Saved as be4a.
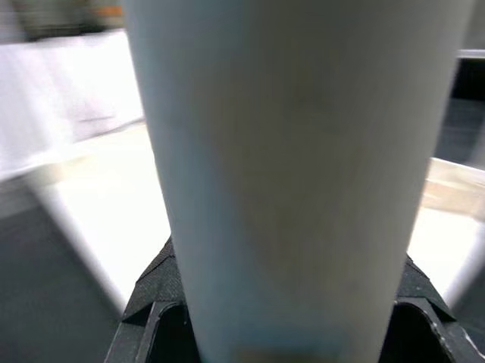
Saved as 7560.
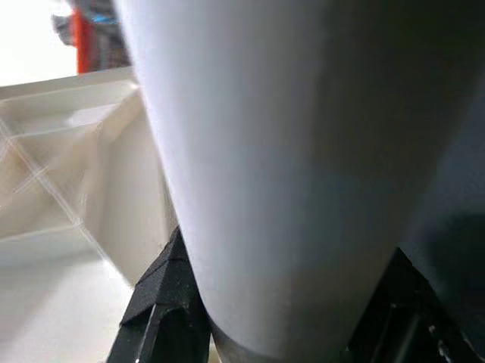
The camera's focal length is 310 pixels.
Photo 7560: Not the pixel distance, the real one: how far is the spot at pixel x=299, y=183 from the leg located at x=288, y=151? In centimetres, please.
0.7cm
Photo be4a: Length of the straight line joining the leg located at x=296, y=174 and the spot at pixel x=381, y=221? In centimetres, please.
1.7cm
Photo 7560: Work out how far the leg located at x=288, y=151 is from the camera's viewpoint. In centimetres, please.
5.4cm
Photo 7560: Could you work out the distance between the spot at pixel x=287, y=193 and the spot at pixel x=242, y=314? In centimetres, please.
2.6cm
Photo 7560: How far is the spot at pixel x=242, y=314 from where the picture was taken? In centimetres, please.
6.0cm
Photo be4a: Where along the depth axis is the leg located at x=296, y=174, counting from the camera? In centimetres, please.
4.6cm
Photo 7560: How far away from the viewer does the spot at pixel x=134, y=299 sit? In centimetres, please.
6.6cm
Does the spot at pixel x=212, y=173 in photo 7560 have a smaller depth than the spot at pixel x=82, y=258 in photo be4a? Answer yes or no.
Yes
